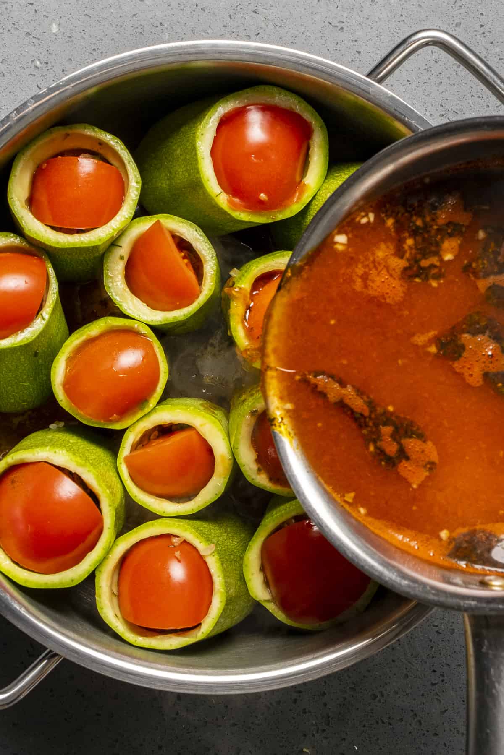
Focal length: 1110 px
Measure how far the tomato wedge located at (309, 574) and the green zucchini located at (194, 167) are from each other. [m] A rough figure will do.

roughly 0.18 meters

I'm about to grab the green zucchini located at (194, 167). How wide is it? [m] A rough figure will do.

roughly 0.06 meters

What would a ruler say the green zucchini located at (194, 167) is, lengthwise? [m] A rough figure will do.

roughly 0.08 meters

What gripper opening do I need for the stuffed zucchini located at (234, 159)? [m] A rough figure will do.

roughly 0.06 meters

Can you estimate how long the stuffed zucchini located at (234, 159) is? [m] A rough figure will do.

roughly 0.08 meters

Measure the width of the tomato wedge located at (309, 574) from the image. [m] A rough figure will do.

roughly 0.05 meters

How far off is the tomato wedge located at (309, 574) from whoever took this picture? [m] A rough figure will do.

roughly 0.48 meters

